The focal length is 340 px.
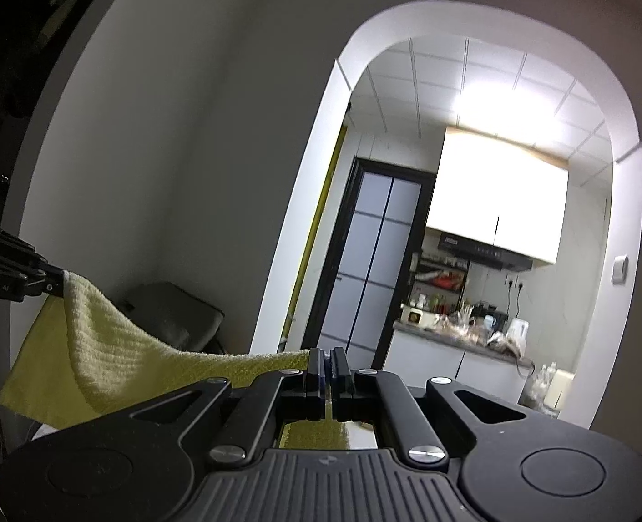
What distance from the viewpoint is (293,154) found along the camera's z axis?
3.528 feet

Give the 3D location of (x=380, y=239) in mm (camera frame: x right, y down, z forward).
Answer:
(485, -180, 2731)

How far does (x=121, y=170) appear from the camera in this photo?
920 mm

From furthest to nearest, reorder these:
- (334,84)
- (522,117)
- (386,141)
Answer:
(386,141)
(522,117)
(334,84)

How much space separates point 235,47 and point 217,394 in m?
1.501

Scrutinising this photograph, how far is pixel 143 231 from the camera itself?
1080 mm

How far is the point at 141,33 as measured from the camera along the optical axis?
0.778 metres

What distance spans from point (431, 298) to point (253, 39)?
206.0 cm

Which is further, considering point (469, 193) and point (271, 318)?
point (469, 193)

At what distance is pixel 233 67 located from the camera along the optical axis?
1.183 m

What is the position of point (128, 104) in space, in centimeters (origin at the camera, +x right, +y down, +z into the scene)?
(-60.8, -50.1, 86.1)

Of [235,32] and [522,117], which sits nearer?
[235,32]

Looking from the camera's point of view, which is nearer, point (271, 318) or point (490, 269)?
point (271, 318)

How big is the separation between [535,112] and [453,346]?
1.567m

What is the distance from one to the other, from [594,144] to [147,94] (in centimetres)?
243.8

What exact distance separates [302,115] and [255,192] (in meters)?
0.310

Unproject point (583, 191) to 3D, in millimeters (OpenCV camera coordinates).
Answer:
(2210, -619, 2171)

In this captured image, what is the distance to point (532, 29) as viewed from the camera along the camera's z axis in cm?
87.6

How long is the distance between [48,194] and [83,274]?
285 mm

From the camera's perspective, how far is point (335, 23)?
1.077 meters

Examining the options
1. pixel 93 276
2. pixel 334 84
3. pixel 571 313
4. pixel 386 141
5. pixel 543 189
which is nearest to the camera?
pixel 93 276

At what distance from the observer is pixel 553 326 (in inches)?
85.52

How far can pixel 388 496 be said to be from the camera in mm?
43
